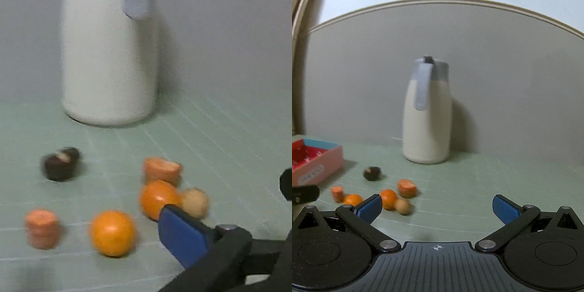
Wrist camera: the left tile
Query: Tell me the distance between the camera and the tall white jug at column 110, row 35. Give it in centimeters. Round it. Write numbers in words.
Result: Thirty-eight centimetres
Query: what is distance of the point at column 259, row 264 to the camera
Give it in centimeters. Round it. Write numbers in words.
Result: Ten centimetres
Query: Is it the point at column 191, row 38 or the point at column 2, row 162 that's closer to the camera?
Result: The point at column 2, row 162
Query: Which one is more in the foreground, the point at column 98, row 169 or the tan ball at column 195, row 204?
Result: The tan ball at column 195, row 204
